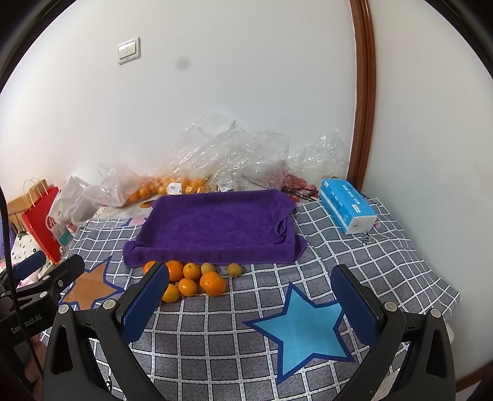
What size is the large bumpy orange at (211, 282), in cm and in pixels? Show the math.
Real size ≈ 4.2 cm
Endpoints: (203, 274), (222, 293)
Size in pixels = sqrt((222 - 203)^2 + (293 - 274)^2) = 27 px
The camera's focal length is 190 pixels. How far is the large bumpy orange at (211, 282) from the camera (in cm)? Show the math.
Distance = focal length * real size / size in pixels = 190 * 4.2 / 27 = 29.6 cm
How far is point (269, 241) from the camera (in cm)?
39.2
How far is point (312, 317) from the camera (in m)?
0.25
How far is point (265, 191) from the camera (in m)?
0.50
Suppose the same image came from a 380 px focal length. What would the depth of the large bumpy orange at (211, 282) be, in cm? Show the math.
Distance = focal length * real size / size in pixels = 380 * 4.2 / 27 = 59.1 cm
